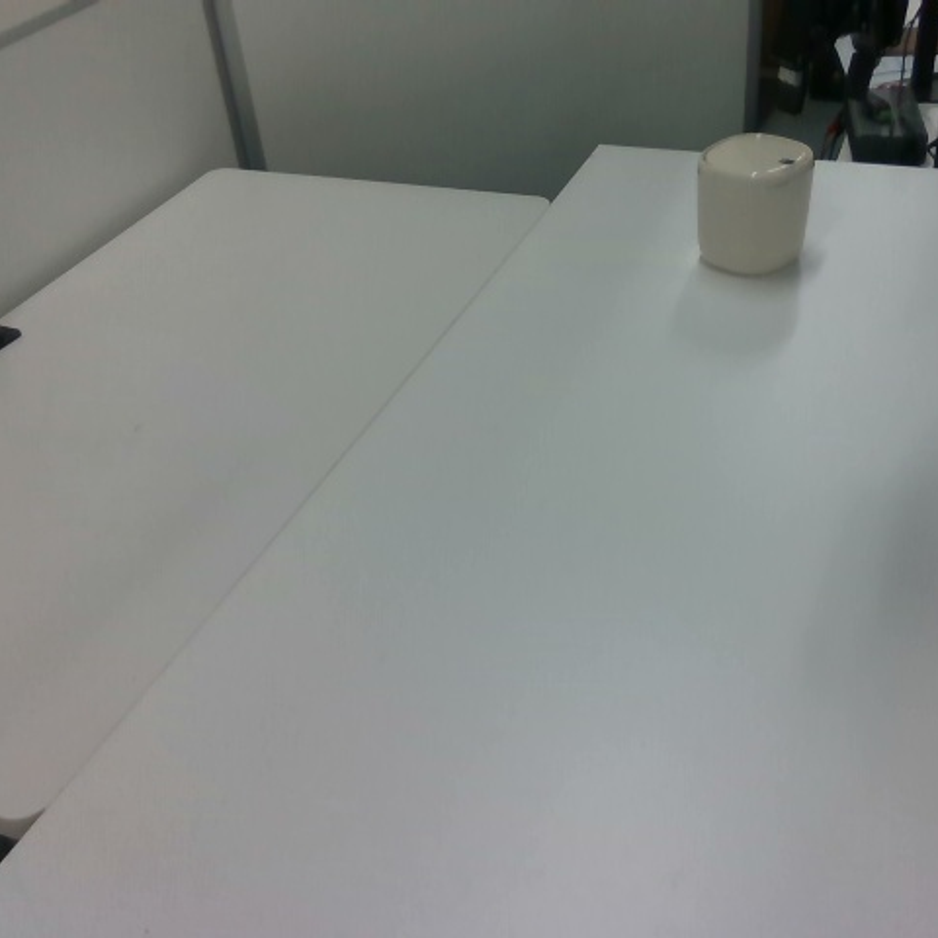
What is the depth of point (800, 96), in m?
0.993
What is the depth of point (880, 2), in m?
0.984
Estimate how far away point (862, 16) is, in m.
0.992
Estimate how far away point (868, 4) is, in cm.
98.2
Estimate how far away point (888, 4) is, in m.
1.024
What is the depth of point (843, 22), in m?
0.969
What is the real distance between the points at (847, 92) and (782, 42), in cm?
12.1
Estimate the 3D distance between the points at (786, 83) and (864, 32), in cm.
9.3
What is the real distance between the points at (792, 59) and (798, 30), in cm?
2.2
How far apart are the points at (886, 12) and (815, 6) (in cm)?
12.0
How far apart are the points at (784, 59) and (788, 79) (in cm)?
2.6
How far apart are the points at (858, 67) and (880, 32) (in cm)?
4.2
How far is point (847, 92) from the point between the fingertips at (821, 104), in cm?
4.4
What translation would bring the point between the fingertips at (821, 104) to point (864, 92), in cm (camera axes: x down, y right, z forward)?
-1.5, 4.1, 1.4
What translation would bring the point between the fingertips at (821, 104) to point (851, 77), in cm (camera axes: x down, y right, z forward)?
-3.0, 3.1, 2.0
